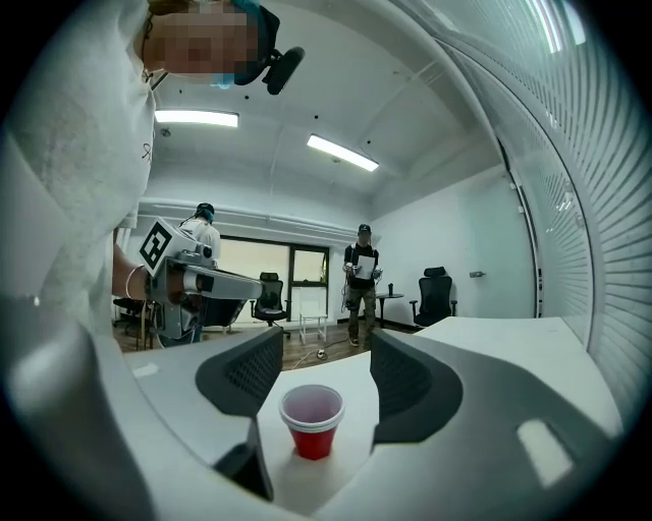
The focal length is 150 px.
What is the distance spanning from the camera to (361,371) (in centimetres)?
33.8

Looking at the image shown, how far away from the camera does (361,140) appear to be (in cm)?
249.6

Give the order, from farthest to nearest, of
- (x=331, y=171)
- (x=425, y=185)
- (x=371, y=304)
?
(x=331, y=171) > (x=425, y=185) > (x=371, y=304)

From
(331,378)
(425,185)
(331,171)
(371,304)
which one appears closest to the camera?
(331,378)

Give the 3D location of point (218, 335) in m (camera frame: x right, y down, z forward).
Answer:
(-1.894, 1.414, 2.189)

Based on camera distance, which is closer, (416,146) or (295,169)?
(416,146)

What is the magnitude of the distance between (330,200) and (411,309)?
9.982 feet

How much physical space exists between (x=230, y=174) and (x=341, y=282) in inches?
137.64

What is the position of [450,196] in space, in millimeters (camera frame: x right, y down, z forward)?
(2168, -1013, 2181)

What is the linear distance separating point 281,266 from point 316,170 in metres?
2.32

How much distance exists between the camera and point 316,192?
3527 millimetres

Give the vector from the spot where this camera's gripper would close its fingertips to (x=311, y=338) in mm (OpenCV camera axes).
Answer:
(-272, 1435, 2422)

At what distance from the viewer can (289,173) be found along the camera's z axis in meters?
3.27

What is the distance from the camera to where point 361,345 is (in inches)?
86.78

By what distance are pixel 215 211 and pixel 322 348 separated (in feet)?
9.27

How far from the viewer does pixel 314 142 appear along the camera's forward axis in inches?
76.41

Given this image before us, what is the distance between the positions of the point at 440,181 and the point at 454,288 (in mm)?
1954

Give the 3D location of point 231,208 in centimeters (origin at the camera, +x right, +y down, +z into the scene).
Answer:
(-162.1, -79.4, 232.8)

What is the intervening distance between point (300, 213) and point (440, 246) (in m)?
2.85

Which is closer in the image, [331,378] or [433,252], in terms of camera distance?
[331,378]

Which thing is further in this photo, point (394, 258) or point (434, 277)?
point (394, 258)

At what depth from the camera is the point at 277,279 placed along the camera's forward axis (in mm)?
2977

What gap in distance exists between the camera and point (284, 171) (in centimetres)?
321.2

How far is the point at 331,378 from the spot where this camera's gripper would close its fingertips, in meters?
0.33

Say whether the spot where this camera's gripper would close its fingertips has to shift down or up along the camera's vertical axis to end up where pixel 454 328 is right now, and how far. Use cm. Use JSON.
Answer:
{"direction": "down", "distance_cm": 28.5}

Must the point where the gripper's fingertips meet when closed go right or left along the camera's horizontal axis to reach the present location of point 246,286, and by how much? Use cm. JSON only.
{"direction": "left", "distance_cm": 9.5}

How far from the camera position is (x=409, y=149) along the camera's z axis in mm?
2591
